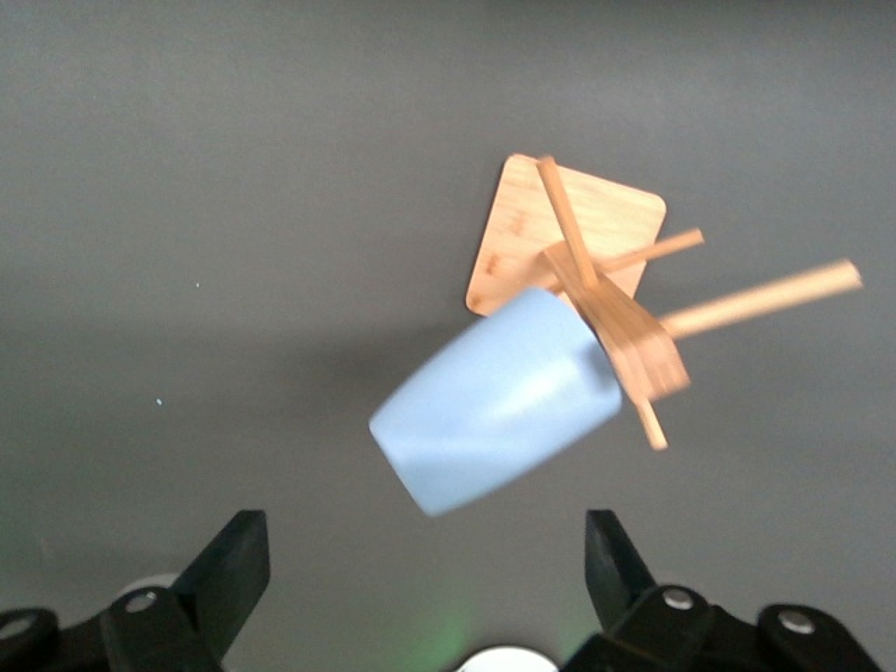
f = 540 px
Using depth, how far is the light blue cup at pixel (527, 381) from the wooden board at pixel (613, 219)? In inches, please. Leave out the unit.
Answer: 13.1
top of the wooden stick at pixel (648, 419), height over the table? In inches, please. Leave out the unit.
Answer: 13.0
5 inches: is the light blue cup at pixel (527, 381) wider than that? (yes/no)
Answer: No
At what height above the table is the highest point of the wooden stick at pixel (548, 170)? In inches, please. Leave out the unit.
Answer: 9.8
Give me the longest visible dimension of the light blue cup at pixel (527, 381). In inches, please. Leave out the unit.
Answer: 4.2
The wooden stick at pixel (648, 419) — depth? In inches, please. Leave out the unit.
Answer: 9.7
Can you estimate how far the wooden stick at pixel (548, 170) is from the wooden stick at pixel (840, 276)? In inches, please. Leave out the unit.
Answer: 6.1
